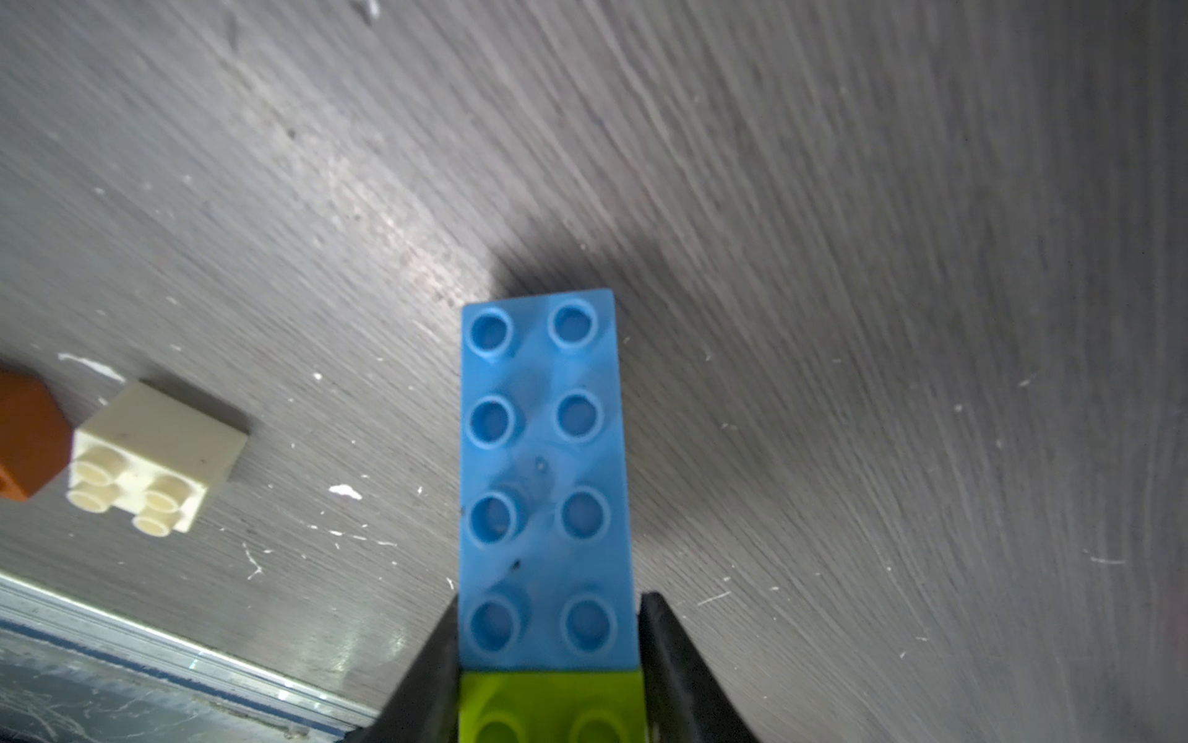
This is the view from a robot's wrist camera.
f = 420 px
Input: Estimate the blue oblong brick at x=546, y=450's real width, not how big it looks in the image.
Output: 2.8 cm
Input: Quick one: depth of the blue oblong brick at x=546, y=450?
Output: 7.1 cm
